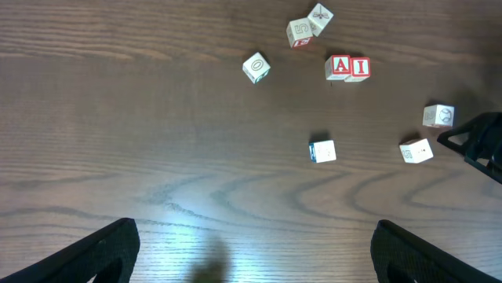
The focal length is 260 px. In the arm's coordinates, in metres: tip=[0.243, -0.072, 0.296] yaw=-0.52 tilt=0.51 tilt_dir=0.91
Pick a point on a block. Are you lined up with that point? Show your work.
Block: pixel (255, 66)
Spot straight below the gripper: (236, 173)
Offset right in the picture ≈ 0.026 m
Offset up in the picture ≈ 0.160 m
Picture right, in the arm's axes = (cos(yaw), sin(yaw)) = (cos(-0.52), sin(-0.52)) = (0.868, -0.497)
Picture up, in the arm's axes = (-sin(yaw), cos(yaw)) = (0.497, 0.868)
Move = offset right × picture right + offset up × picture up = 0.026 × (0.868, -0.497) + 0.160 × (0.497, 0.868) = (0.102, 0.126) m
Goal = tip + move = (0.243, -0.072) + (0.102, 0.126) = (0.345, 0.054) m
Distance to move = √(0.102² + 0.126²) = 0.162 m
Lined up (within 0.02 m)? 0.162 ≥ 0.02, so no
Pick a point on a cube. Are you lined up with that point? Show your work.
Cube: pixel (438, 113)
Spot straight below the gripper: (236, 173)
Offset right in the picture ≈ 0.315 m
Offset up in the picture ≈ 0.095 m
Picture right, in the arm's axes = (cos(yaw), sin(yaw)) = (cos(-0.52), sin(-0.52)) = (0.868, -0.497)
Picture up, in the arm's axes = (-sin(yaw), cos(yaw)) = (0.497, 0.868)
Move = offset right × picture right + offset up × picture up = 0.315 × (0.868, -0.497) + 0.095 × (0.497, 0.868) = (0.321, -0.074) m
Goal = tip + move = (0.243, -0.072) + (0.321, -0.074) = (0.564, -0.146) m
Distance to move = √(0.321² + (-0.074)²) = 0.329 m
Lined up (within 0.02 m)? 0.329 ≥ 0.02, so no
